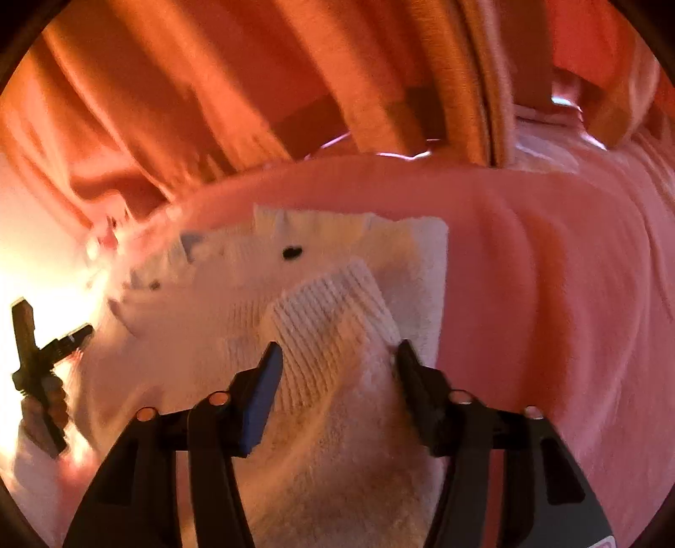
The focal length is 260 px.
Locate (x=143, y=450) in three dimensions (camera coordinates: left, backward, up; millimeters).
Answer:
(51, -44, -46)

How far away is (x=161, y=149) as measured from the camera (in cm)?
31.8

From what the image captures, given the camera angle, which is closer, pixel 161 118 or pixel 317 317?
pixel 317 317

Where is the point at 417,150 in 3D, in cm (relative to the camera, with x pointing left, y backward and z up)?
(-9.2, -24.4, 14.2)

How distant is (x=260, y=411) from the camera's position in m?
0.077

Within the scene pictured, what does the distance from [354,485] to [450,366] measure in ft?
0.260

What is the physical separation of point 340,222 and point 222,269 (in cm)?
12.7

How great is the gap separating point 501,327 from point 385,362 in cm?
7.6

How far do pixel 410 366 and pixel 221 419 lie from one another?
2.69 inches

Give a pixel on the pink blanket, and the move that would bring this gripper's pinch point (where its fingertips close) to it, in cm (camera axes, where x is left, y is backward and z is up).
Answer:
(549, 274), offset (-14.1, 0.2, 4.1)

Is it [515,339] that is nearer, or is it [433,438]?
[433,438]

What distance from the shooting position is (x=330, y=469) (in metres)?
0.082

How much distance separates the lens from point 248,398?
0.074 meters

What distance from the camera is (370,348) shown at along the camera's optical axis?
109mm

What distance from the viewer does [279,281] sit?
0.661 feet

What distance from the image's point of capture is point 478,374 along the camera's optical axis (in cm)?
11.6

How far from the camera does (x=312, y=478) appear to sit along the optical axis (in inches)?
3.17

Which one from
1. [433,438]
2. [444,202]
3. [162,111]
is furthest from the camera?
[162,111]
